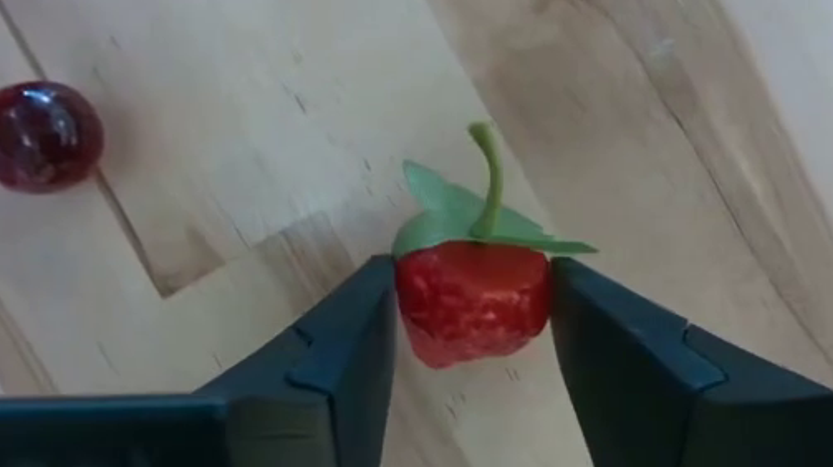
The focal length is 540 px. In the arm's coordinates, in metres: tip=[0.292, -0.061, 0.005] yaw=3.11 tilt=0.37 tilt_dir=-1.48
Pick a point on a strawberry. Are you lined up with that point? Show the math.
Strawberry: at (472, 245)
Where the gripper would land: (488, 278)
Offset right in the image ≈ -0.003 m
Offset up in the image ≈ 0.007 m
Image right, in the arm's axes = (cos(yaw), sin(yaw)) = (cos(3.11), sin(3.11)) = (-1.000, 0.032)
Image up, in the arm's axes = (-sin(yaw), cos(yaw)) = (-0.032, -1.000)
Move = offset right × image right + offset up × image up = -0.003 × (-1.000, 0.032) + 0.007 × (-0.032, -1.000) = (0.003, -0.007) m
Target = tip + move = (0.292, -0.061) + (0.003, -0.007) = (0.295, -0.068) m
Length of the move = √(0.003² + (-0.007)²) = 0.008 m
Lined up (within 0.02 m)? 0.008 < 0.02, so yes
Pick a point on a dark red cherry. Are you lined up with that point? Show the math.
Dark red cherry: at (42, 141)
Where the gripper would land: (488, 278)
Offset right in the image ≈ -0.091 m
Offset up in the image ≈ 0.028 m
Image right, in the arm's axes = (cos(yaw), sin(yaw)) = (cos(3.11), sin(3.11)) = (-1.000, 0.032)
Image up, in the arm's axes = (-sin(yaw), cos(yaw)) = (-0.032, -1.000)
Move = offset right × image right + offset up × image up = -0.091 × (-1.000, 0.032) + 0.028 × (-0.032, -1.000) = (0.090, -0.031) m
Target = tip + move = (0.292, -0.061) + (0.090, -0.031) = (0.382, -0.092) m
Length of the move = √(0.090² + (-0.031)²) = 0.095 m
Lined up (within 0.02 m)? 0.095 ≥ 0.02, so no
